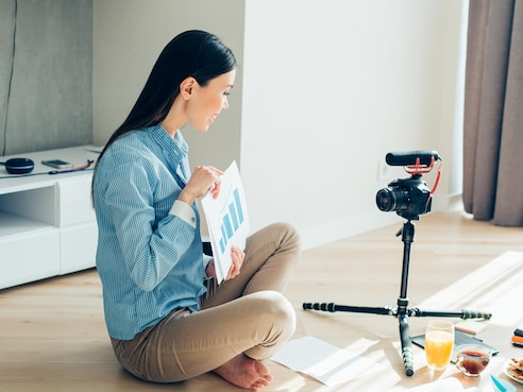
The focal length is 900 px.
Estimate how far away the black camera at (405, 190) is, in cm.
250.8
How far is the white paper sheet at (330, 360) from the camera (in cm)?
245.9
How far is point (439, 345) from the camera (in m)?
2.375
